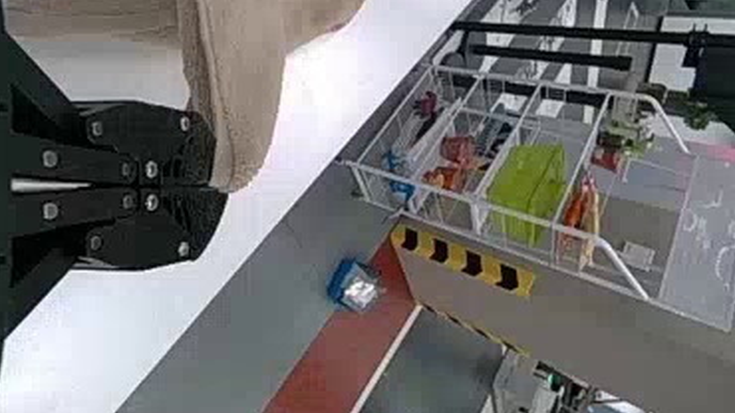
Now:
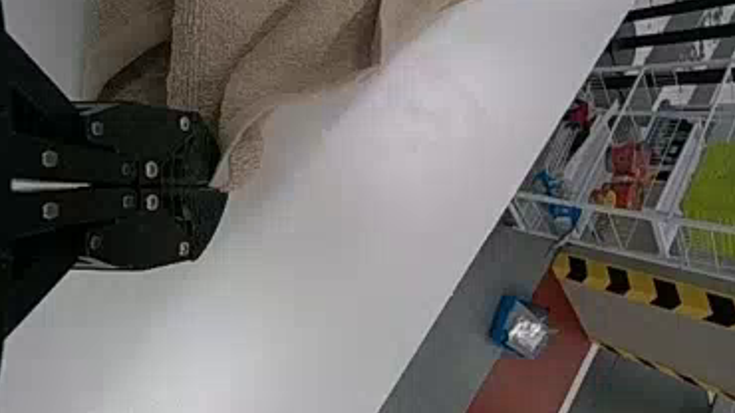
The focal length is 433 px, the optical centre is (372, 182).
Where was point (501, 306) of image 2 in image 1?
[340, 268]
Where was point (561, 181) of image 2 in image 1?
[403, 161]
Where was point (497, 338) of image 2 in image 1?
[333, 296]
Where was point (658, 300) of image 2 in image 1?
[467, 268]
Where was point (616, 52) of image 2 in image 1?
[469, 55]
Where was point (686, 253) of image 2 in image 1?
[486, 230]
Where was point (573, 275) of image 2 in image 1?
[406, 244]
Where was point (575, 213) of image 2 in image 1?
[409, 189]
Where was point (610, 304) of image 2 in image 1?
[432, 270]
